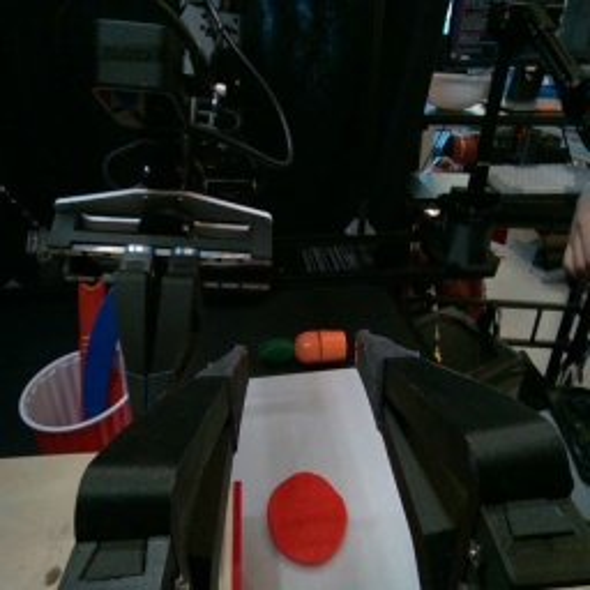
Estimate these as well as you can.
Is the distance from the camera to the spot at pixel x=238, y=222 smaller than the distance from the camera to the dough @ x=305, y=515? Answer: yes
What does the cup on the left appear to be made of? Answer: It looks like it is made of plastic.
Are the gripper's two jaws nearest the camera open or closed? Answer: They are open, with a wide gap between them.
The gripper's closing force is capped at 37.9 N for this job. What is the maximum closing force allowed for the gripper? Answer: The closing force is capped at 37.9 N.
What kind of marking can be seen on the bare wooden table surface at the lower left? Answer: A small dark knot
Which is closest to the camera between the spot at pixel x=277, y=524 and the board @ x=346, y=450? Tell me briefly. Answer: Going with the spot at pixel x=277, y=524.
